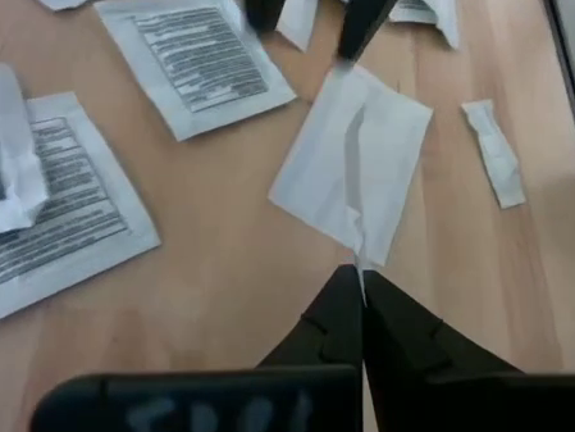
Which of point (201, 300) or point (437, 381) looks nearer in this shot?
point (437, 381)

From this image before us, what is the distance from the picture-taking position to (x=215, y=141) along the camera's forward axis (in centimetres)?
15.0

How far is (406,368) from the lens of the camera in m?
0.064

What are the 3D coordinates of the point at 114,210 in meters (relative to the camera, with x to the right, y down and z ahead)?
(-0.051, -0.002, 0.128)

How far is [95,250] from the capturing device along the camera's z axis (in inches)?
4.80

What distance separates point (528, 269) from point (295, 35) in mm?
157

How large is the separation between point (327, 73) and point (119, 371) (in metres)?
0.139

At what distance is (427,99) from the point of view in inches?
8.07

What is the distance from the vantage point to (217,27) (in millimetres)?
164

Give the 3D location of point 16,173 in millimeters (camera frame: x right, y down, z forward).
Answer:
(-72, -11, 117)

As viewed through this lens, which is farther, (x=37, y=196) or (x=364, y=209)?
(x=364, y=209)

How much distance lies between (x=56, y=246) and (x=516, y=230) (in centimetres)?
19.7

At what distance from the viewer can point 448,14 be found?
236 millimetres

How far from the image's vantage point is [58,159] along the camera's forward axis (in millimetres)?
126

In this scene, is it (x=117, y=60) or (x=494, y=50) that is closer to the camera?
(x=117, y=60)

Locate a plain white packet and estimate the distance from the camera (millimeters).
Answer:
(355, 162), 173 millimeters

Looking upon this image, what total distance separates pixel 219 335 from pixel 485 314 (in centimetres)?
11.7

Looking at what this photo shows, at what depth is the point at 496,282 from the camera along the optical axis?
0.183 m
